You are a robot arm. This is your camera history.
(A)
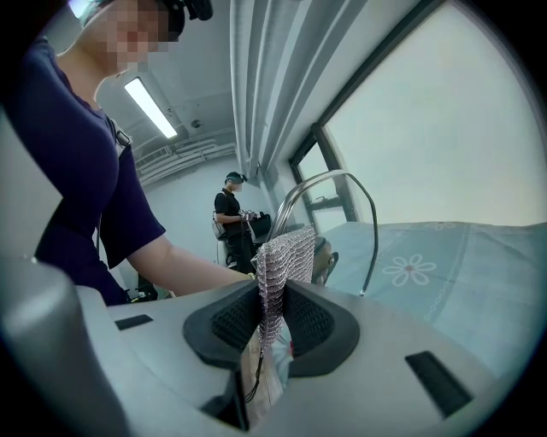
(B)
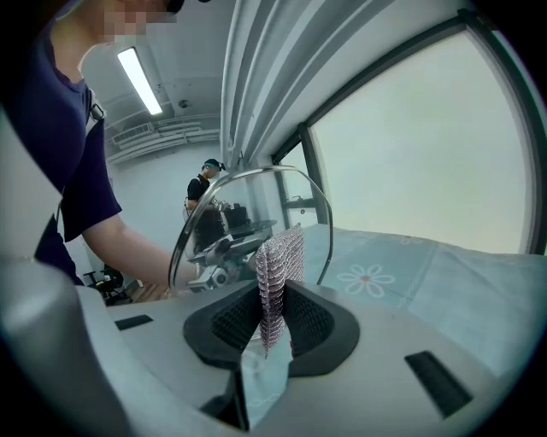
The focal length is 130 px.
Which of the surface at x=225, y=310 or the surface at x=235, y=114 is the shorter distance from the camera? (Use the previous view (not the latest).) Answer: surface at x=225, y=310
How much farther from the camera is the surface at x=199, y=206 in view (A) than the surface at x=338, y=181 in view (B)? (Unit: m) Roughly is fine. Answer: 1.8
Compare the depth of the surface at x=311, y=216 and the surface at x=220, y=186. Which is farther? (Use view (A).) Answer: surface at x=220, y=186
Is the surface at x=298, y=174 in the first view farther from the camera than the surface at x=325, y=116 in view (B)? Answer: yes
